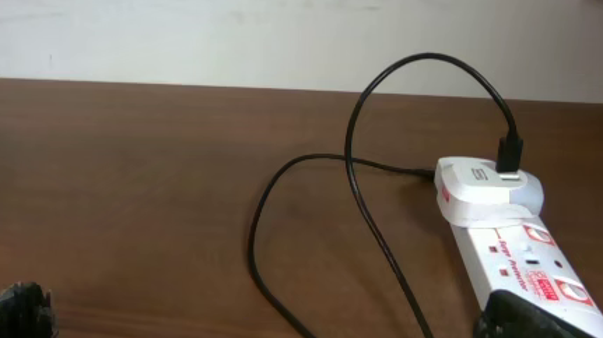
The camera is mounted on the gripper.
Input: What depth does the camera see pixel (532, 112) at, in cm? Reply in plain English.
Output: From the lens, pixel (532, 112) is about 59.6 cm away.
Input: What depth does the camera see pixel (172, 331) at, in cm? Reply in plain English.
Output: From the lens, pixel (172, 331) is about 28.9 cm away.
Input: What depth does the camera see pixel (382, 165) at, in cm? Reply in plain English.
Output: From the lens, pixel (382, 165) is about 46.9 cm away.
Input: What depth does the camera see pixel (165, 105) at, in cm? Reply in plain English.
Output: From the lens, pixel (165, 105) is about 56.7 cm away.
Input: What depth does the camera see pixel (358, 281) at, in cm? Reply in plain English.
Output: From the lens, pixel (358, 281) is about 33.6 cm away.
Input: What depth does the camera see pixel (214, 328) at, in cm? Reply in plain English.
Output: From the lens, pixel (214, 328) is about 29.4 cm away.
